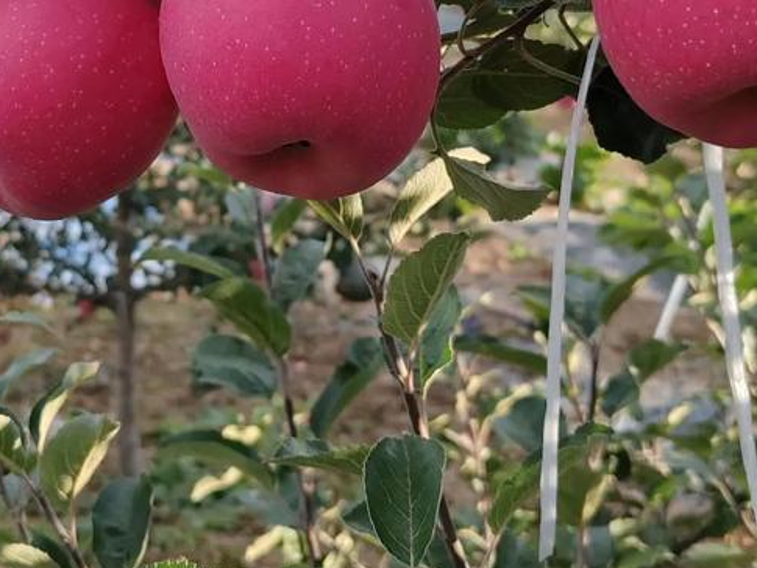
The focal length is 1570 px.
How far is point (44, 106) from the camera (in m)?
0.482
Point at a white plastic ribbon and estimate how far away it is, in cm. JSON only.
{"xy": [557, 333], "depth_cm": 49.6}
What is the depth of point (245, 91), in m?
0.442
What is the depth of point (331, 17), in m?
0.438
